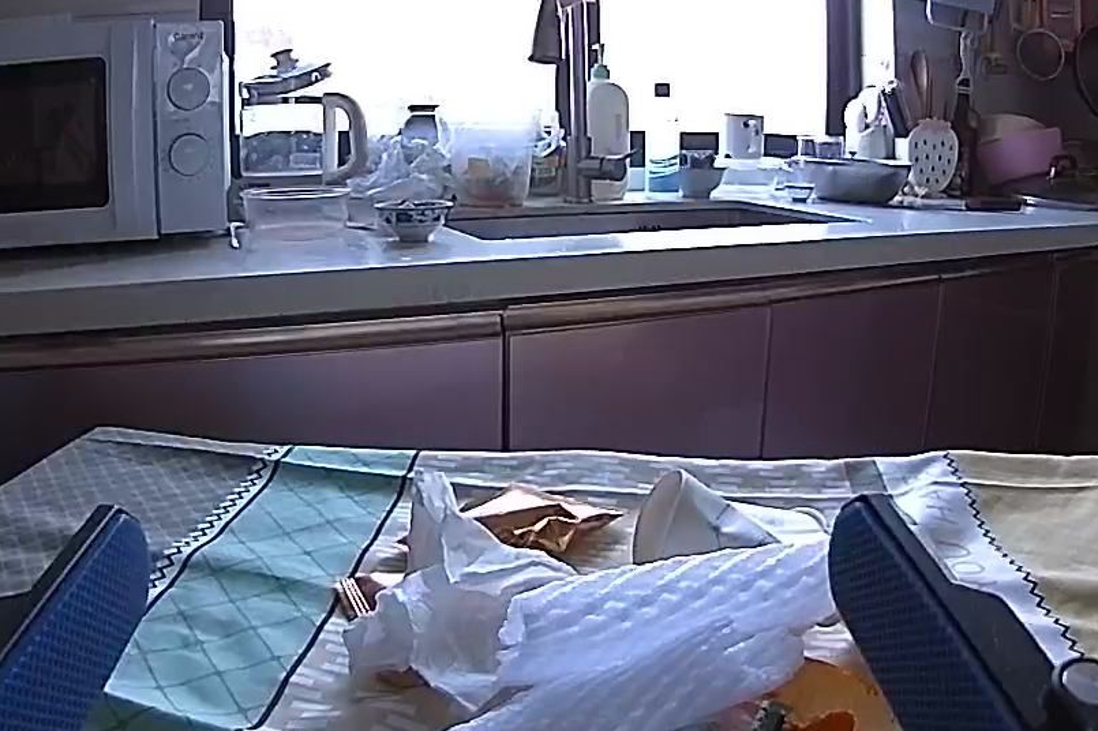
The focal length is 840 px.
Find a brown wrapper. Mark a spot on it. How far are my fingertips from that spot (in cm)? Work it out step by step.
Where the fingertips would meet: pixel (491, 510), depth ≈ 12.9 cm
Brown wrapper: pixel (549, 514), depth ≈ 42.6 cm
Ahead = object depth − fingertip depth = 42.6 − 12.9 = 29.7 cm
Right of the fingertips ≈ 3.2 cm
Down from the fingertips ≈ 8.7 cm
Total distance = √(ahead² + right² + down²) = √(29.7² + 3.2² + 8.7²) = 31.1 cm
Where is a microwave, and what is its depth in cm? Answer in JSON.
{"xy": [44, 139], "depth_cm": 82.9}
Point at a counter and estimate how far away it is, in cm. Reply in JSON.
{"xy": [208, 289], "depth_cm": 72.9}
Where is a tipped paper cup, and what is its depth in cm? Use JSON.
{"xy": [678, 514], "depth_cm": 31.8}
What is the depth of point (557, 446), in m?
0.878
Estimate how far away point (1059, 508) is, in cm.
41.1
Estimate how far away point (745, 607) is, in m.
0.227
